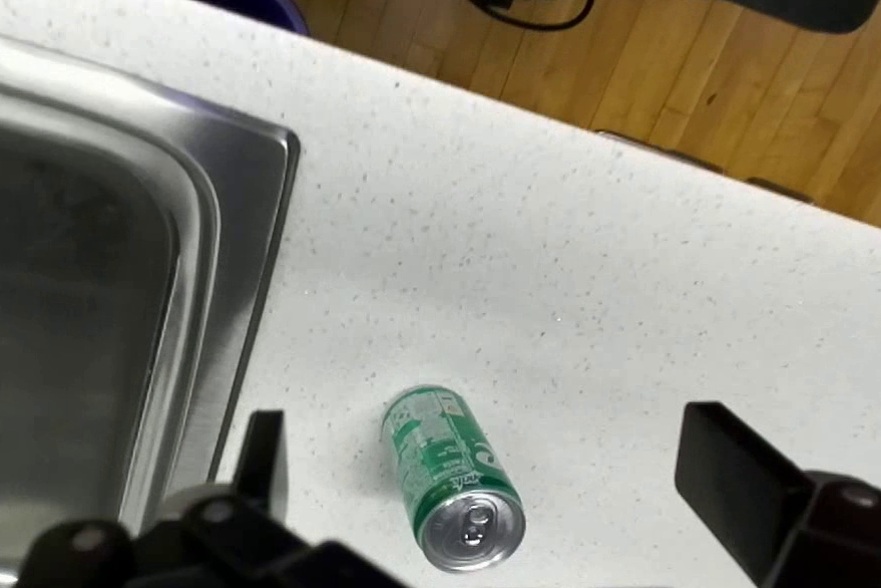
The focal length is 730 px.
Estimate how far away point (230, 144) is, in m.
0.360
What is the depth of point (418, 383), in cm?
44.1
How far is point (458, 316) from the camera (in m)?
0.425
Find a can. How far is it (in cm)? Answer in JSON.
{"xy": [461, 498], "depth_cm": 35.7}
